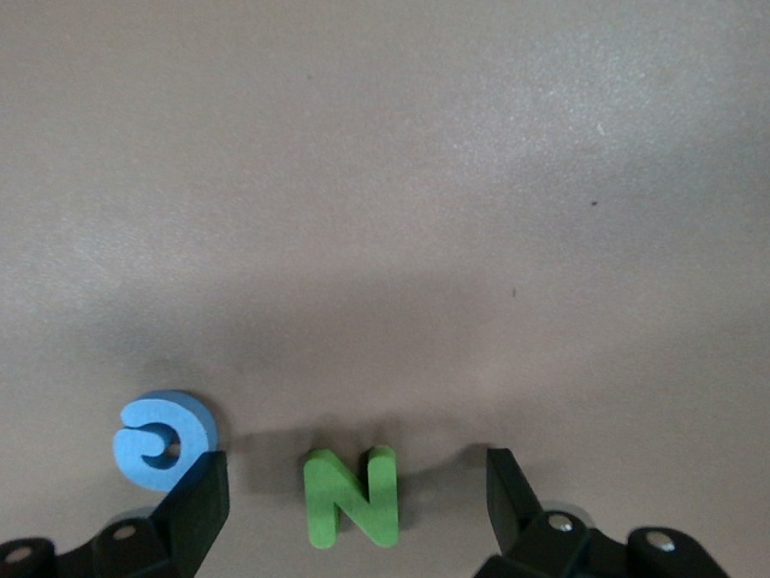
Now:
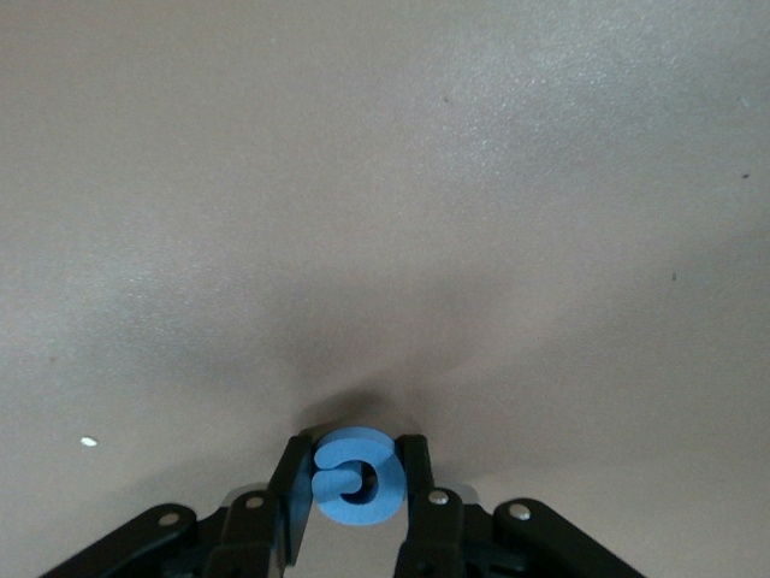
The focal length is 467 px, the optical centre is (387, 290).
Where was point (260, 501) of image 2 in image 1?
on the gripper
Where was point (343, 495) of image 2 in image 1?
[143, 457]
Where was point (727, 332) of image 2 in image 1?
[559, 357]
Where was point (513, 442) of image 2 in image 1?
[334, 434]
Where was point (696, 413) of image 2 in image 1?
[519, 434]
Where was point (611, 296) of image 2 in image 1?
[449, 302]
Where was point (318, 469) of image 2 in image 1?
[123, 426]
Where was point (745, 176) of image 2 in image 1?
[594, 203]
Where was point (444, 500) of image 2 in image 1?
on the gripper
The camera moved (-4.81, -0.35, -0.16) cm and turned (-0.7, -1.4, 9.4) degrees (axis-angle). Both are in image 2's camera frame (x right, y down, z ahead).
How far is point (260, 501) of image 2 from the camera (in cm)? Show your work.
In image 1: it moves with the camera, so can't triangulate
Depth ~ 11.5 cm
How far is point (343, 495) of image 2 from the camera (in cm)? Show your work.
In image 1: (143, 457)
Lens distortion: small
With the camera's turn undone = (143, 457) rotated by (0.7, 1.4, -9.4) degrees = (188, 485)
Parallax in x = 188 - 343 = -155 px
Pixels from centre = 188 - 387 = -199 px
Depth = (focal length * move right - pixels from centre * move ahead) / parallax = (467 * (-4.81) - (-199) * (-0.16)) / (-155) = (-2246.27 - 31.84) / (-155) = -2278.11 / (-155) = 14.7 cm
